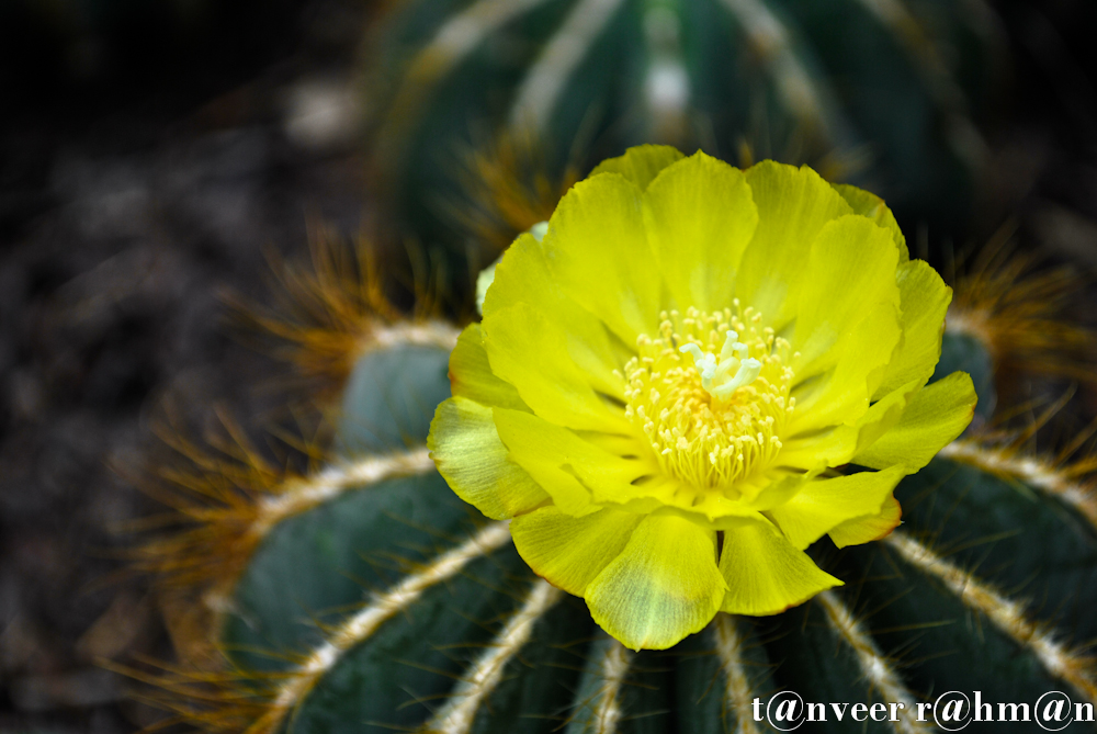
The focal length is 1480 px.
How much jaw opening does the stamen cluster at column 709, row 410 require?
1.6 centimetres

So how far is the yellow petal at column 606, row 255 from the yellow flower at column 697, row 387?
1.5 centimetres

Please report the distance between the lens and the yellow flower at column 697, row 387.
13.3 centimetres

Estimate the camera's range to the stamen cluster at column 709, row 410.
13.2 centimetres

